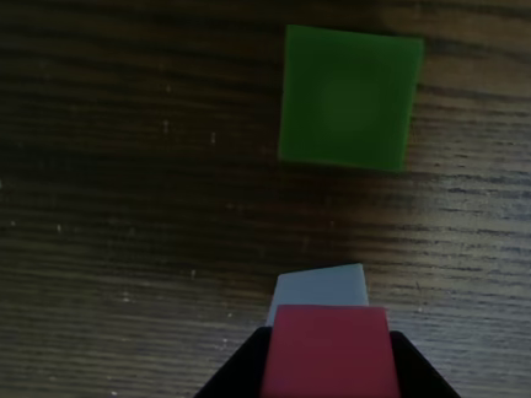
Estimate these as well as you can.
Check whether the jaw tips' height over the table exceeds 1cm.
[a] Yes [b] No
a
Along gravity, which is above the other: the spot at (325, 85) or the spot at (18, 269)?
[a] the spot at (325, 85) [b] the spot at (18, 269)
a
